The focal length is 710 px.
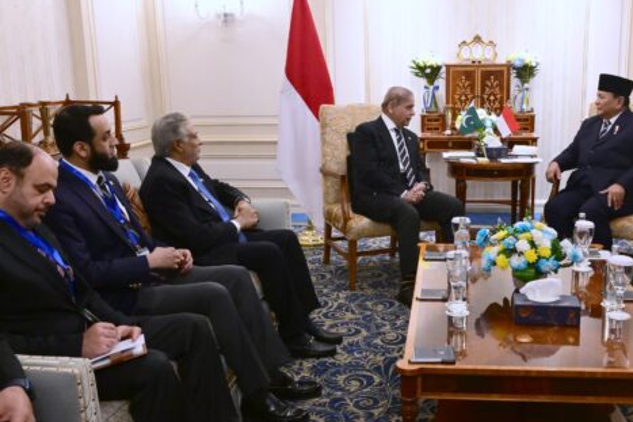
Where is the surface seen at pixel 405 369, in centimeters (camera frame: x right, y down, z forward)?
(30, 53, 235)

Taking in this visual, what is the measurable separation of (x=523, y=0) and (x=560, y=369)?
211 inches

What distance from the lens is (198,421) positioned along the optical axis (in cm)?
251

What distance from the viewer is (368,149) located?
483 cm

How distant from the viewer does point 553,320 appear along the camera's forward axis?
2.70m

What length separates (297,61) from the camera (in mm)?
6132

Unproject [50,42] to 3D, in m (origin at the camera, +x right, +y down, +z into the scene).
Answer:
(-2.15, -1.38, 6.08)

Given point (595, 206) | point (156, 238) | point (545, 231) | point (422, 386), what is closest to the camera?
point (422, 386)

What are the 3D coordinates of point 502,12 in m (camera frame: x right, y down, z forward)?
(1.86, -1.97, 6.89)

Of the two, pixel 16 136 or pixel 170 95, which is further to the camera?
pixel 170 95

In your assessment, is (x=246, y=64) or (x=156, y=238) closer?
(x=156, y=238)

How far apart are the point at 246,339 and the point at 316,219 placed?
3242mm

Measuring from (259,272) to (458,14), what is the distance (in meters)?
4.32

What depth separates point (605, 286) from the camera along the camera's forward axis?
310cm

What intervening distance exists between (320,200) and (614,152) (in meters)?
2.52

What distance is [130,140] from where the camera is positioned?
7.15 meters

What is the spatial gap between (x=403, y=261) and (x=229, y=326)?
1874mm

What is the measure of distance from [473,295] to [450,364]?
0.86 metres

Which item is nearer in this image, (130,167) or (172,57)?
(130,167)

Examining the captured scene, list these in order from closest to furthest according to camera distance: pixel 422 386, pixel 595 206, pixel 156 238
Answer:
pixel 422 386 < pixel 156 238 < pixel 595 206

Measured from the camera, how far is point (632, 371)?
2.24m

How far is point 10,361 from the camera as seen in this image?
2092mm

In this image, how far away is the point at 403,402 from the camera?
2355 millimetres
